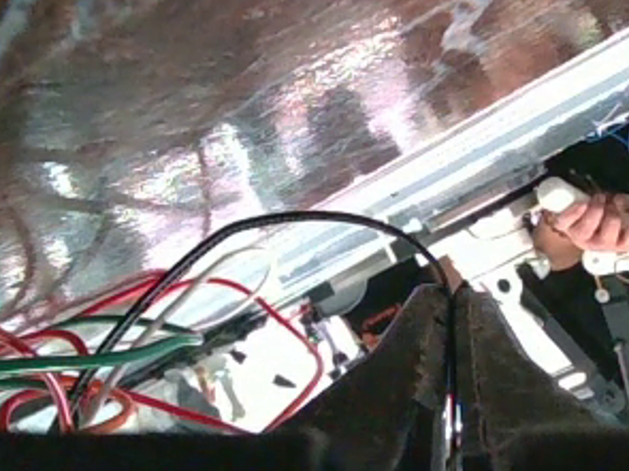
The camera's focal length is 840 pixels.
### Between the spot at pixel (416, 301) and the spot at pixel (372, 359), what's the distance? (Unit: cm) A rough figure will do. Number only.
3

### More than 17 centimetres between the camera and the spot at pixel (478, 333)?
Nope.

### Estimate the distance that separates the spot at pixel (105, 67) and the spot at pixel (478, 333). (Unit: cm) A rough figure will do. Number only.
6

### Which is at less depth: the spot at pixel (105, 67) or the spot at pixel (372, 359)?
spot at pixel (105, 67)

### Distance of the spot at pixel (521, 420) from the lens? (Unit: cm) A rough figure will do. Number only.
8

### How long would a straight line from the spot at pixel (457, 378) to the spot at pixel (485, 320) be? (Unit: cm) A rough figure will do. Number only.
2

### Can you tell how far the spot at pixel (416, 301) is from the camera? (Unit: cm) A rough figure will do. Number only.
13

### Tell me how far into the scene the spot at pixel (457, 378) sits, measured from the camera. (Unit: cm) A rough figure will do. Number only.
10

